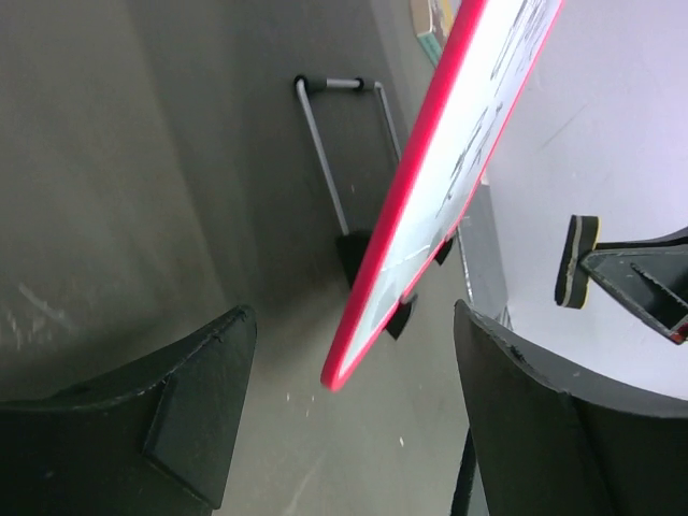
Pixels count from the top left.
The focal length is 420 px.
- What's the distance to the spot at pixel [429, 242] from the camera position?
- 25.6 cm.
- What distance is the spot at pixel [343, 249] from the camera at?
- 26.9 cm.
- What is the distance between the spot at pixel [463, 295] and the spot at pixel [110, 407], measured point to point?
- 52.2 cm.
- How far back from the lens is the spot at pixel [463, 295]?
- 55.0 cm.
